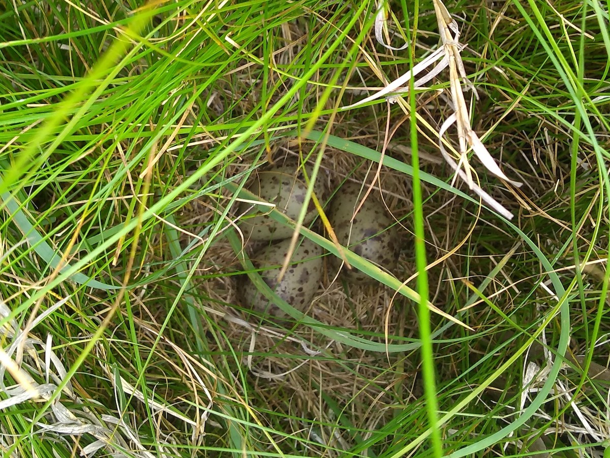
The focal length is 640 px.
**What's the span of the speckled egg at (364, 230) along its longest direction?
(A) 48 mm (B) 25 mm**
A

